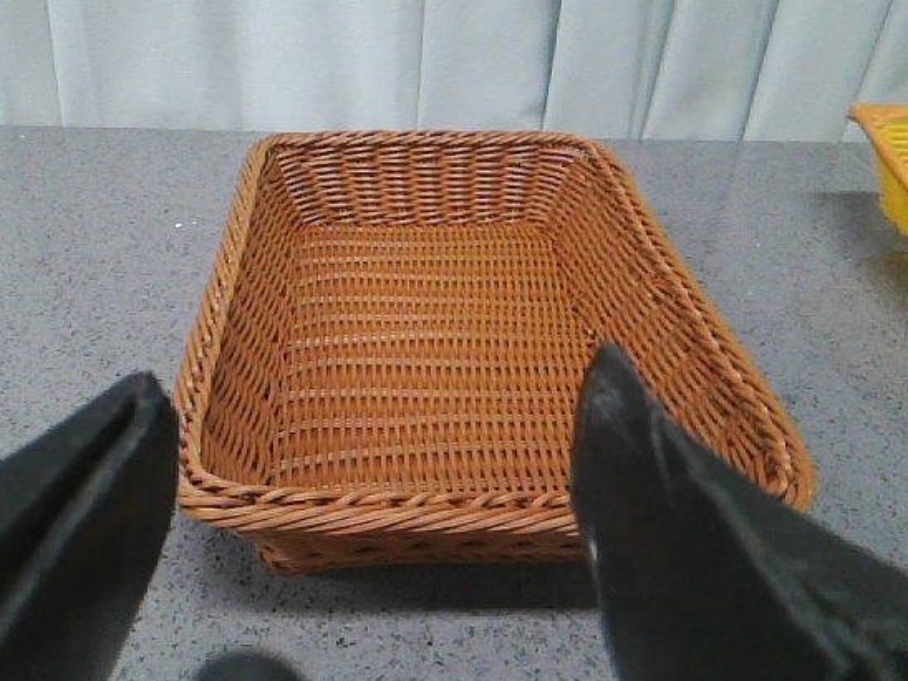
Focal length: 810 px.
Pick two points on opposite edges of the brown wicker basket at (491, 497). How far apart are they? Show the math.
True span ≈ 24.6 cm
Edge pixels: (184, 358), (730, 331)
Span in pixels = sqrt((730 - 184)^2 + (358 - 331)^2) = 547 px
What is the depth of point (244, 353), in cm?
38.6
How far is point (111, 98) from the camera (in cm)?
71.3
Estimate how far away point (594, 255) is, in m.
0.491
